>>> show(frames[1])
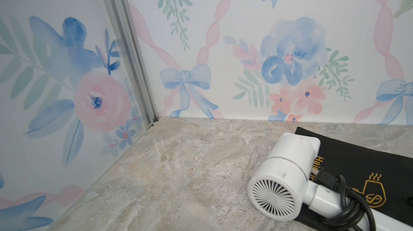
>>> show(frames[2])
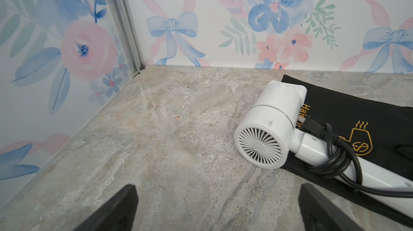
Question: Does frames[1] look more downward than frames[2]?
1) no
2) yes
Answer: 1)

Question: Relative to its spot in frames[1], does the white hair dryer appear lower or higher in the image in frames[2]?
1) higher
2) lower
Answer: 1)

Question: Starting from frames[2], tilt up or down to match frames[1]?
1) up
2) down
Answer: 1)

